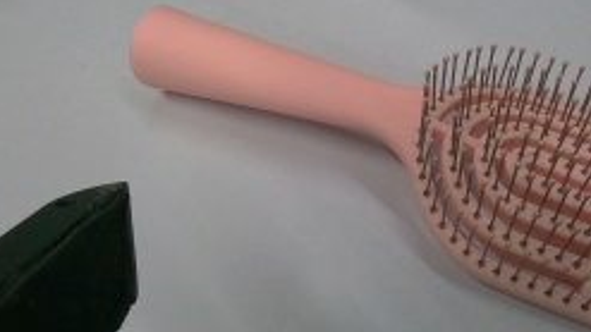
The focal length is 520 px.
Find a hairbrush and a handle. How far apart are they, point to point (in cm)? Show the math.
Hairbrush: pixel (541, 146), depth ≈ 16.3 cm
Handle: pixel (195, 58), depth ≈ 17.7 cm
Difference across the image ≈ 11.6 cm
Depth difference = 17.7 - 16.3 = 1.4 cm
Total distance = √(difference across the image² + depth difference²) = √(11.6² + 1.4²) = 11.7 cm
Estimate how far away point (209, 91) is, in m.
0.182
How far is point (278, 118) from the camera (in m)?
0.190
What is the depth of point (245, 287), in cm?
15.5
